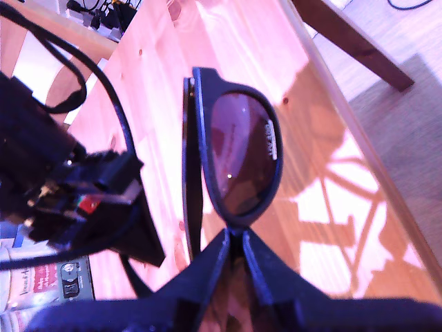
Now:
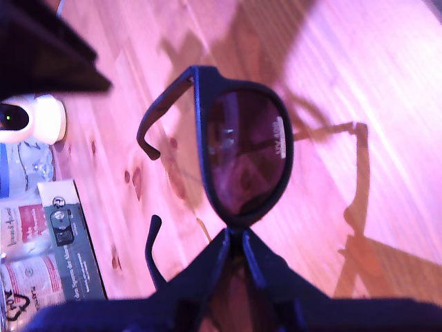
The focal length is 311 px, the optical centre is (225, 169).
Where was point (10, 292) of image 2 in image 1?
out of view
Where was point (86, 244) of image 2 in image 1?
[89, 297]
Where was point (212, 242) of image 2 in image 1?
on the gripper
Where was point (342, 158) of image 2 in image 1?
[315, 274]
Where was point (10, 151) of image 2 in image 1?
hidden
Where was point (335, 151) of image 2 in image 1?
[311, 268]
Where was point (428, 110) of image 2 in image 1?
[376, 255]
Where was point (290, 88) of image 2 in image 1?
[279, 209]
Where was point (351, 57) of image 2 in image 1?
[325, 200]
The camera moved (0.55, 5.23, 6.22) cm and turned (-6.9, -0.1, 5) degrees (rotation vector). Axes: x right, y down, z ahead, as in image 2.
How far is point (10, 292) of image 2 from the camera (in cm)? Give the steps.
Same point in image 1: out of view, so can't triangulate
Depth by eye ~ 39.4 cm
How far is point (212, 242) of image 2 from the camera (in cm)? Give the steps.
Same point in image 1: it moves with the camera, so can't triangulate
Depth by eye ~ 11.7 cm
